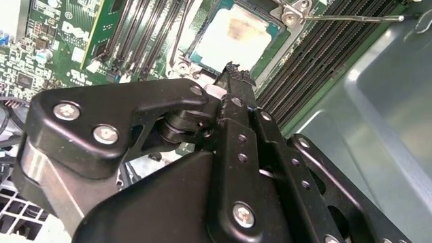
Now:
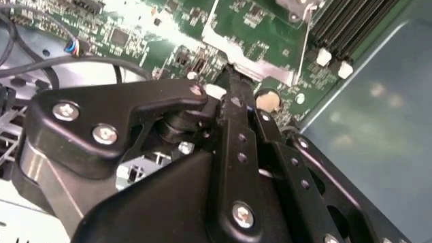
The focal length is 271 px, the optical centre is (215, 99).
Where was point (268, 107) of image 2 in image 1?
hidden
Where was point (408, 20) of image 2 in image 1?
[323, 108]
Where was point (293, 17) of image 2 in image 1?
hidden
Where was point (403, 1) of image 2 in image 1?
[320, 92]
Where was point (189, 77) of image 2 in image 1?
hidden
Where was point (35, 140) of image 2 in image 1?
on the gripper
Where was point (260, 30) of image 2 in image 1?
hidden
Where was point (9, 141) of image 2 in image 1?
[6, 198]
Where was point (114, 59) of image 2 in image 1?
hidden
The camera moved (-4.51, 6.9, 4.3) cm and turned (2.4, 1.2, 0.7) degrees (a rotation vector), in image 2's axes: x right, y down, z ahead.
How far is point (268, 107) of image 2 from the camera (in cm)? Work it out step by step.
Match in image 1: hidden, so can't triangulate
Depth by eye ≈ 22.0 cm
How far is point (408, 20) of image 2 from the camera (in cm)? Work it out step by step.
Match in image 1: (323, 108)
Lens distortion: small
Corrected for the turn = (323, 108) rotated by (-2.4, -1.2, -0.7) degrees = (317, 118)
Parallax in y = 118 - 20 = 98 px
Pixels from centre = 118 - 99 = 19 px
Depth = (focal length * move down - pixels from centre * move ahead) / parallax = (271 * 6.9 - 19 * 4.3) / 98 = (1869.9 - 81.7) / 98 = 1788.2 / 98 = 18.2 cm
